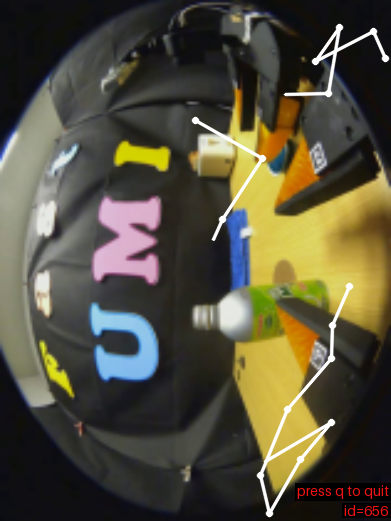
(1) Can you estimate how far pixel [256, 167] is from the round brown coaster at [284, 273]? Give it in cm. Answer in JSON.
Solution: {"answer_cm": 29.8}
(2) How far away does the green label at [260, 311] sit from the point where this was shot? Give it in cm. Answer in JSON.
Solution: {"answer_cm": 14.2}
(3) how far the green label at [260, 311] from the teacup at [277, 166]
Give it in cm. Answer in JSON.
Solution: {"answer_cm": 22.4}
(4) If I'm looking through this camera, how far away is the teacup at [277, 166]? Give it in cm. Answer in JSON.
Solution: {"answer_cm": 21.7}
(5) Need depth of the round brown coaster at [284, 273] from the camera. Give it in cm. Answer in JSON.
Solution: {"answer_cm": 29.1}
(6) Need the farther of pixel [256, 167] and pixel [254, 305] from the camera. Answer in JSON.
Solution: {"answer": "pixel [256, 167]"}
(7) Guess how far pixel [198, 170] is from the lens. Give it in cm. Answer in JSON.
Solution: {"answer_cm": 69.7}
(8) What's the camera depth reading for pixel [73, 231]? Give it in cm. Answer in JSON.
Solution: {"answer_cm": 55.2}
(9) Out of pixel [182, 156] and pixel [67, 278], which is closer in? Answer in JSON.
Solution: {"answer": "pixel [67, 278]"}
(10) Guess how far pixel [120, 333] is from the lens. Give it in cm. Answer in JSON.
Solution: {"answer_cm": 53.4}
